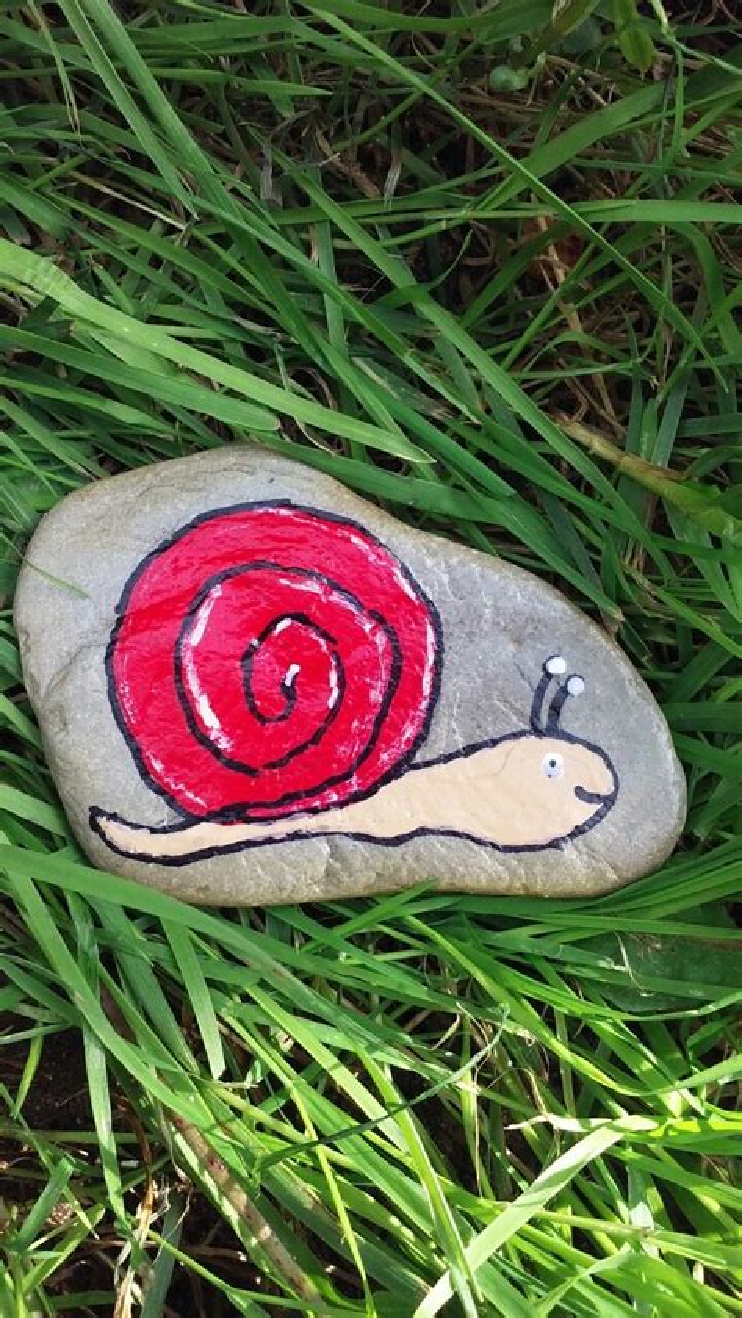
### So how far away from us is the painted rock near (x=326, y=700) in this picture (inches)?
Close to 11.4 in.

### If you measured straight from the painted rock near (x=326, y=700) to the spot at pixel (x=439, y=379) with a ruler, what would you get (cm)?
Looks like 5.9 cm.

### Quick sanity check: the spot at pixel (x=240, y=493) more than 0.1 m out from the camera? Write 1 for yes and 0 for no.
1

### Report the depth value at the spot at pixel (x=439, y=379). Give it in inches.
About 11.6 in.

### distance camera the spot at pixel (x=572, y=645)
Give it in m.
0.292 m or so.

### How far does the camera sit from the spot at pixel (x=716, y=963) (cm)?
Its depth is about 29.2 cm.

